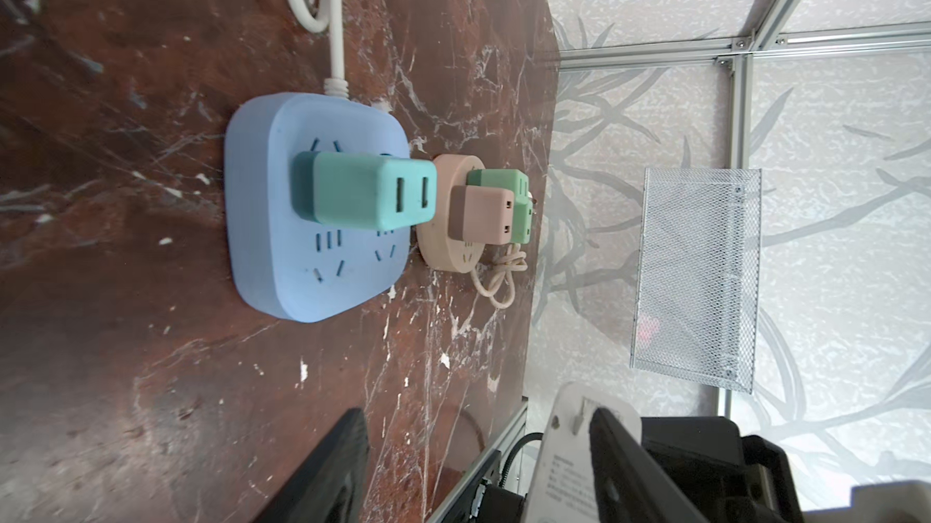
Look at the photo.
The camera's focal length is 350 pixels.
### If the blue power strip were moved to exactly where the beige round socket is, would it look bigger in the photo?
no

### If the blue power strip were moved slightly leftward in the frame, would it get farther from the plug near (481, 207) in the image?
yes

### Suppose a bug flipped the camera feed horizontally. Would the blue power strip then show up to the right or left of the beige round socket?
right

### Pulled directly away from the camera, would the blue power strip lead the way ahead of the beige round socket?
no

